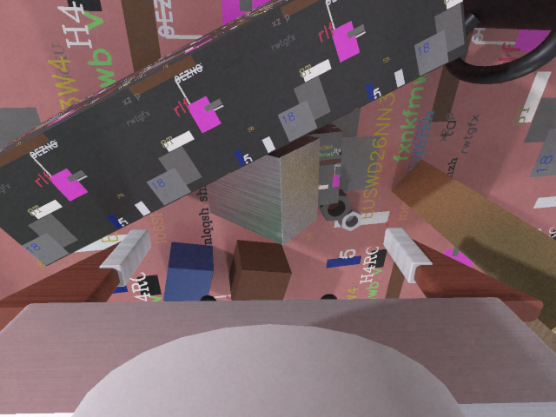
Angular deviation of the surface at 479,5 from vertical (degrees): 1
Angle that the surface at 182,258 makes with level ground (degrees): 90
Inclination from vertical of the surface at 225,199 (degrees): 40
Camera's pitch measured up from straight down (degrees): 31
